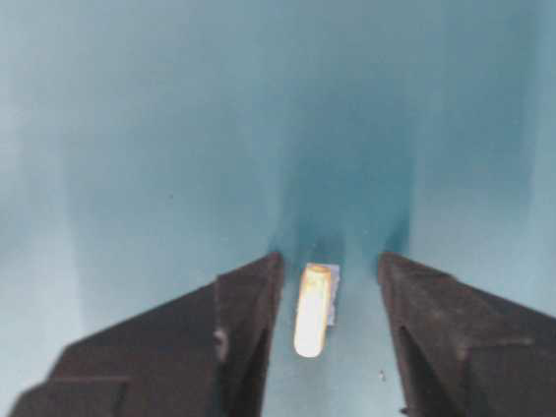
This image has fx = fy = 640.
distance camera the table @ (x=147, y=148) 159 millimeters.
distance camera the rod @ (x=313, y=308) 166 millimeters.
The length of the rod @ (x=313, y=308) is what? 26 millimeters.
